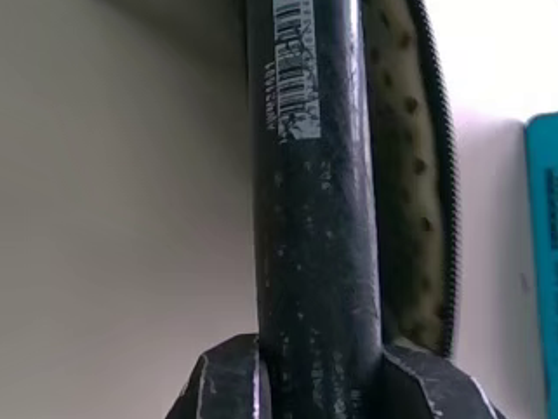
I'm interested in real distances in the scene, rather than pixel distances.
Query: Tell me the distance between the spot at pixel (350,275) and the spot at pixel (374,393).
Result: 1.6 centimeters
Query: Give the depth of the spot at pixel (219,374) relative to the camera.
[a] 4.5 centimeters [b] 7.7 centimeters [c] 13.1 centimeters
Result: [b]
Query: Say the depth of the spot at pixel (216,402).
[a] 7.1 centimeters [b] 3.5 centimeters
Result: [a]
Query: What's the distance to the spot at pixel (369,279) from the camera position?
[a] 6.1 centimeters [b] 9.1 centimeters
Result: [b]
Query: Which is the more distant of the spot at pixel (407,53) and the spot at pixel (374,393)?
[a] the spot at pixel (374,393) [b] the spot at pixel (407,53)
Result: [b]
